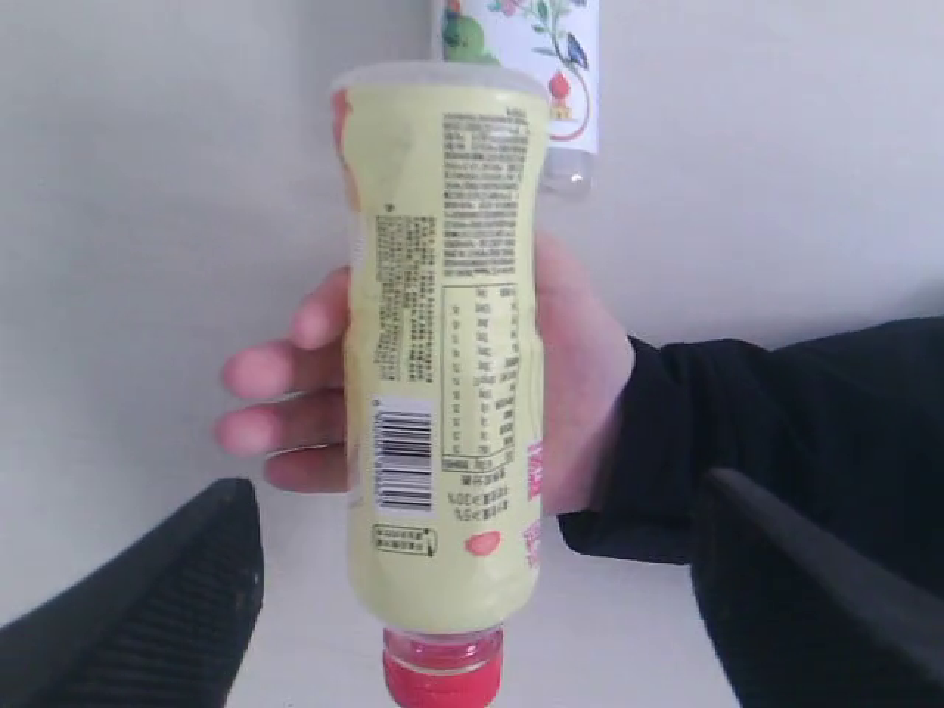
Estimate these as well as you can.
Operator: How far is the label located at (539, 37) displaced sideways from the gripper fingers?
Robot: right by 2.6 cm
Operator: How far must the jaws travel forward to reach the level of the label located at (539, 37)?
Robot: 18.4 cm
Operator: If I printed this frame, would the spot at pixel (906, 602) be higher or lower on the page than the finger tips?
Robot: lower
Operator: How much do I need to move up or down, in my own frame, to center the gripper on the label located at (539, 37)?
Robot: up by 7.9 cm
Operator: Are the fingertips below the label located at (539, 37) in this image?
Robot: yes
